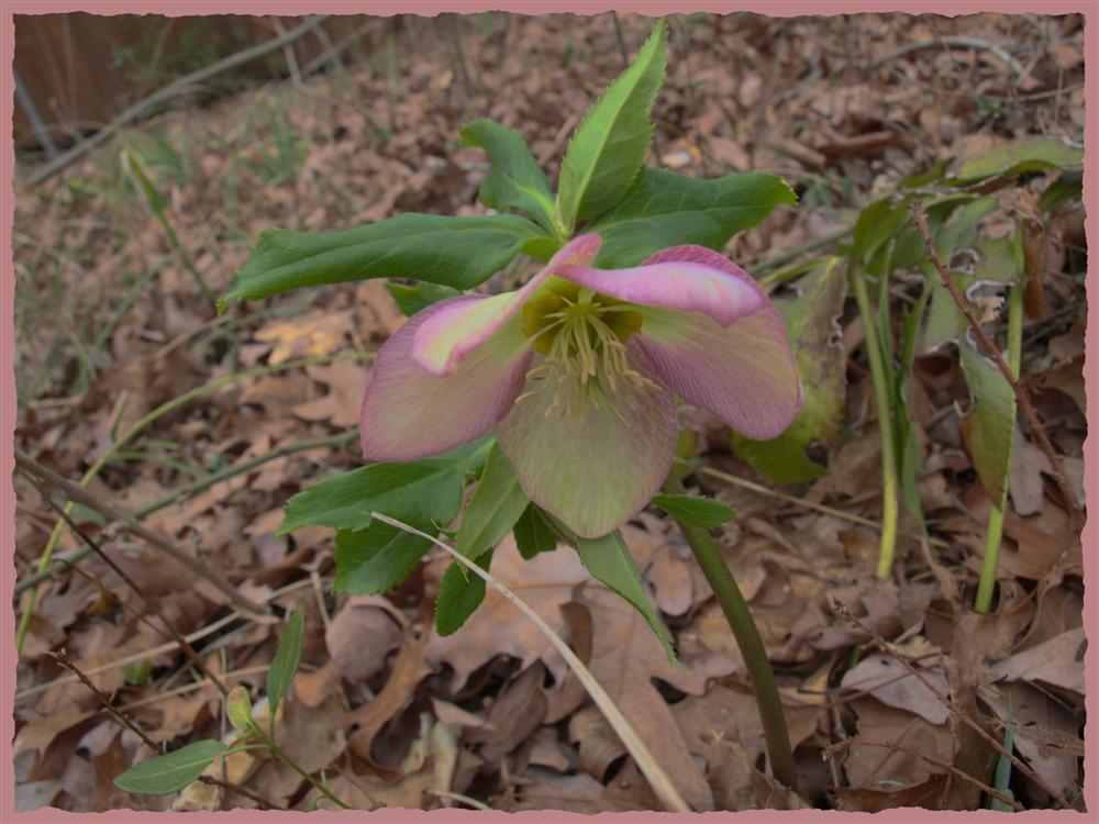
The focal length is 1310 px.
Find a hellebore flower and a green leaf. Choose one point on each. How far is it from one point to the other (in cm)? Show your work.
Hellebore flower: pixel (587, 376), depth ~ 19.6 cm
Green leaf: pixel (384, 253), depth ~ 20.2 cm
Gap in the image plane ~ 3.7 cm
Depth gap = 20.2 - 19.6 = 0.6 cm
Straight-line distance = sqrt(gap in the image plane**2 + depth gap**2) = sqrt(3.7**2 + 0.6**2) = 3.7 cm
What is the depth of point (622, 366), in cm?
19.7
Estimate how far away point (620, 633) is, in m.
0.27
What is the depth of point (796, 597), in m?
0.27
